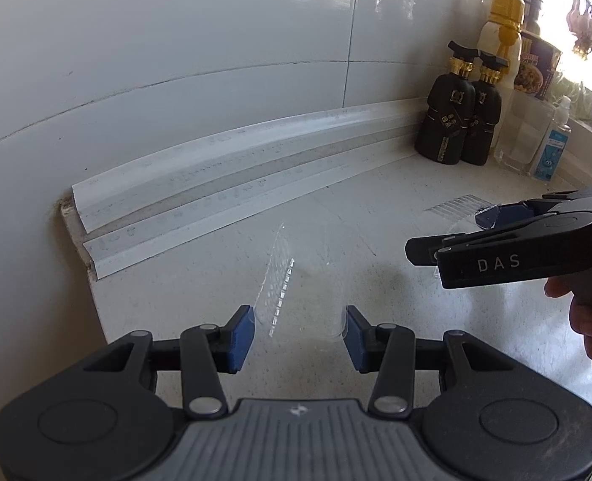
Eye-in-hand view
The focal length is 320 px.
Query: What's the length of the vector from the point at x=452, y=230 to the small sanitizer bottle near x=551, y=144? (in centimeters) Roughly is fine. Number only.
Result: 26
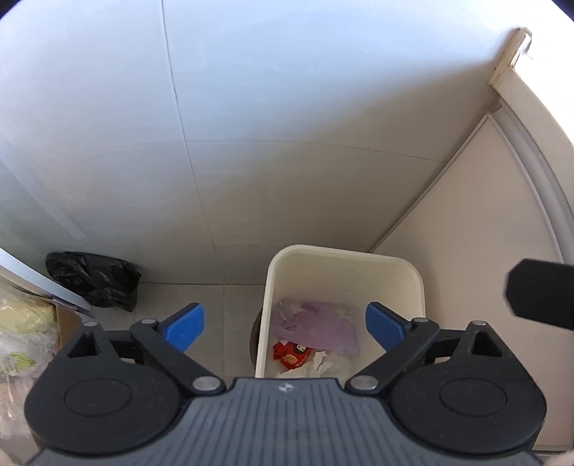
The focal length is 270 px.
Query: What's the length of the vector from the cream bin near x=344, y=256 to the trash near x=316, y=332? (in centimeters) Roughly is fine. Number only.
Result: 19
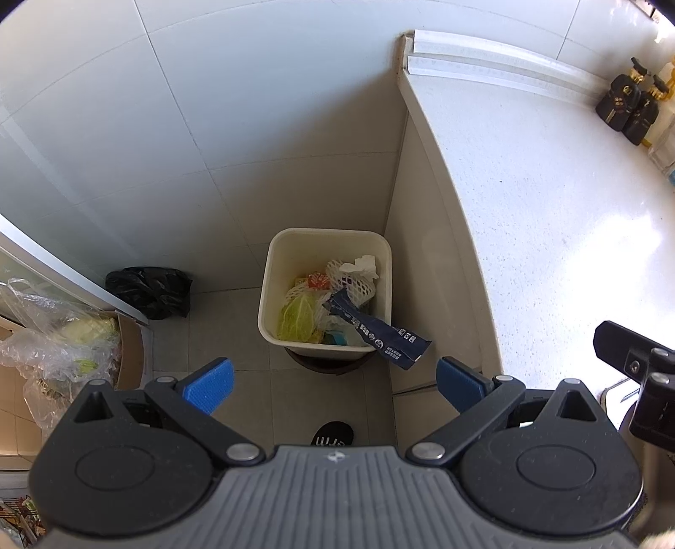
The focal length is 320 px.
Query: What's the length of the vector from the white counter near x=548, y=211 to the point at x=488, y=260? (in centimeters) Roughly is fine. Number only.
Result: 11
